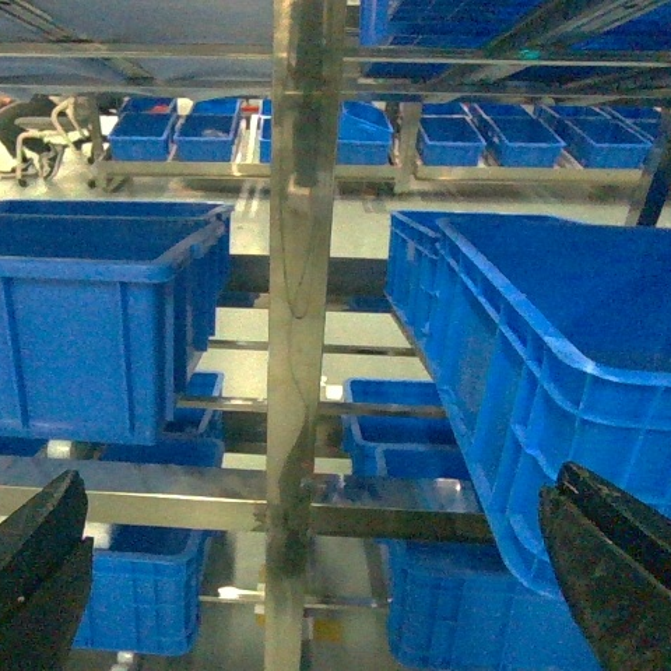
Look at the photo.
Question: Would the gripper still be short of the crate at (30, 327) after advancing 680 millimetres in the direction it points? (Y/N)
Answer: N

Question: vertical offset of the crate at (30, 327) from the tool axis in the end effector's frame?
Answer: down 157 millimetres

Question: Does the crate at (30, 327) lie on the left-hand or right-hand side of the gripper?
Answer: left

